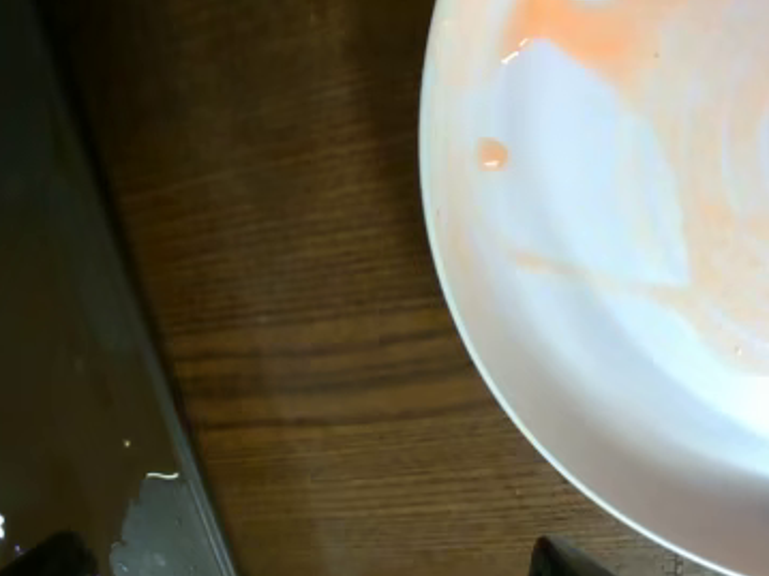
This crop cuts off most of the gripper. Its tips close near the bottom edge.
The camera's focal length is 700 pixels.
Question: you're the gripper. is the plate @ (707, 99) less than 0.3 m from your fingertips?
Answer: Yes

